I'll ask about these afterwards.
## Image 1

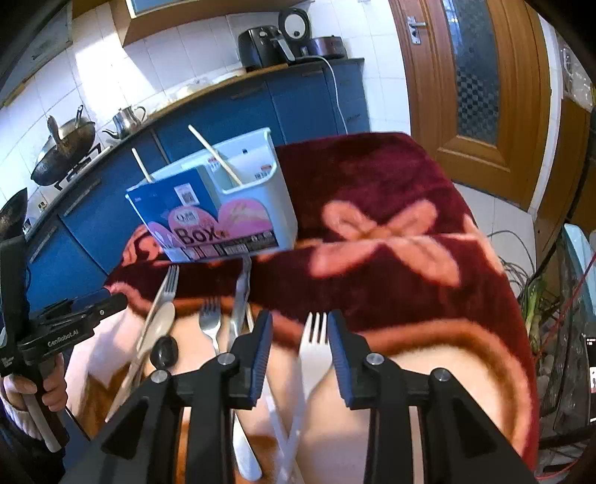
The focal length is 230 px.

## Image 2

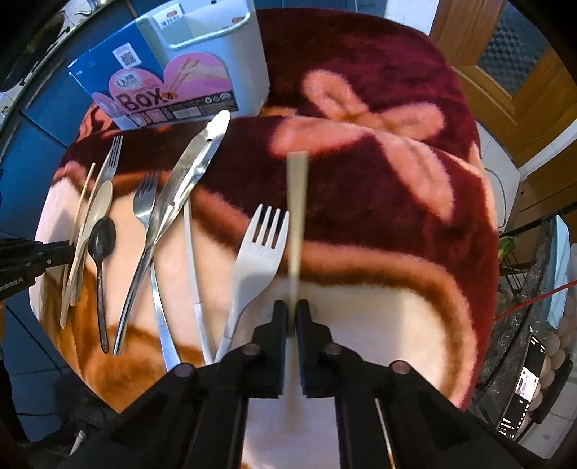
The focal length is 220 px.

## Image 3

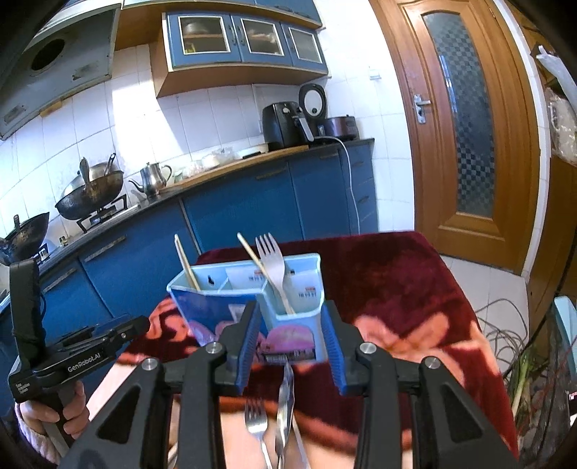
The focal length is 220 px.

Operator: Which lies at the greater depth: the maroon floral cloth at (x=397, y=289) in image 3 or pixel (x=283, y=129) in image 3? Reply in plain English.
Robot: Pixel (x=283, y=129) in image 3 sits farther back.
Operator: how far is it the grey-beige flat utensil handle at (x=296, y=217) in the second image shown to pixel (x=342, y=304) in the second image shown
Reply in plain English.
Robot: About 5.8 centimeters, straight-line.
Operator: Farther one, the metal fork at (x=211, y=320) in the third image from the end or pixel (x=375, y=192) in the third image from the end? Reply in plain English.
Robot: pixel (x=375, y=192) in the third image from the end
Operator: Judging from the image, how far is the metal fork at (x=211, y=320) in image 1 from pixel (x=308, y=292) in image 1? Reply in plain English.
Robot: I'd say 9.2 centimeters.
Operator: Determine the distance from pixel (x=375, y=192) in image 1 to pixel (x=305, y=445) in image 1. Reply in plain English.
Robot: About 27.3 centimeters, straight-line.
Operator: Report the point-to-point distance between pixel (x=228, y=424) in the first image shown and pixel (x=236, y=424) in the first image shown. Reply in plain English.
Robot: approx 11.3 centimeters
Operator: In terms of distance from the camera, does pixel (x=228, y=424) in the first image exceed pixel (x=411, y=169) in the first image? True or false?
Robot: False.
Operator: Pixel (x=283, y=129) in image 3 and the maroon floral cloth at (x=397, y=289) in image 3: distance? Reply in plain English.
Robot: 103.1 centimeters or so.
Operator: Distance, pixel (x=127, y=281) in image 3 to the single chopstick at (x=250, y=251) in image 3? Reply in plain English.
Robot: My estimate is 53.2 centimeters.
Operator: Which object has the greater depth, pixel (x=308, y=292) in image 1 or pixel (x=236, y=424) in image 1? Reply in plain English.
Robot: Pixel (x=308, y=292) in image 1 lies farther out.
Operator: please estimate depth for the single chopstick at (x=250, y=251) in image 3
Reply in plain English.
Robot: Close to 26.4 centimeters.
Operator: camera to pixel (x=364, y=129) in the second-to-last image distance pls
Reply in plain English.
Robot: Depth: 14.0 centimeters.
